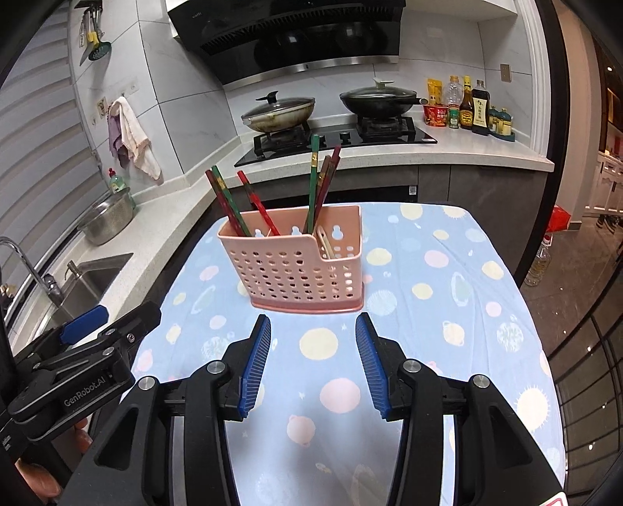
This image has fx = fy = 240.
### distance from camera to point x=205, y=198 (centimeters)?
Point x=205, y=198 sits about 68.8cm away.

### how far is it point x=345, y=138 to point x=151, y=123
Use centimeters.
Best guess: 72.3cm.

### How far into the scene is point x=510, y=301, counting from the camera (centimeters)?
Maybe 29.5cm.

